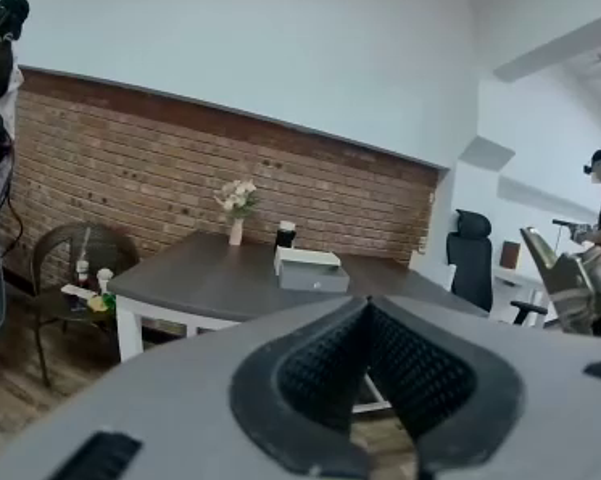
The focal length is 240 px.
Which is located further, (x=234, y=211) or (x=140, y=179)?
(x=140, y=179)

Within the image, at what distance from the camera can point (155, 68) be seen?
3.479 feet

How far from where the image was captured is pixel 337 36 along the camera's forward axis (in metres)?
1.08

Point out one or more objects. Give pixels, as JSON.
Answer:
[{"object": "container", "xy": [311, 269]}]

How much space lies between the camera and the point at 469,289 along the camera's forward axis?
121.7cm

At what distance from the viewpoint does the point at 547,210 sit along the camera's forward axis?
160.5 centimetres

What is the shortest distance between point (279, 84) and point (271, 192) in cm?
59.7

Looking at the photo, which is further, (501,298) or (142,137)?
(501,298)

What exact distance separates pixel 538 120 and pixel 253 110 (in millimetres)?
2426

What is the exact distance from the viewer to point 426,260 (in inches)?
50.04

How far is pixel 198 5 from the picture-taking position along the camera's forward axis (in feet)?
3.23

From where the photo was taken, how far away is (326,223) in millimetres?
1450

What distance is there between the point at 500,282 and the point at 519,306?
61.4cm

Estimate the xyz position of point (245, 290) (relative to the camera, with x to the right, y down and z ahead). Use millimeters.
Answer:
(-171, 159, 796)

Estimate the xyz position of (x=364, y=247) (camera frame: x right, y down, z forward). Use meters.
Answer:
(0.395, 0.054, 1.504)

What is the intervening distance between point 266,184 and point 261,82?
1.826ft

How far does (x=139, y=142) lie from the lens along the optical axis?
126.4cm
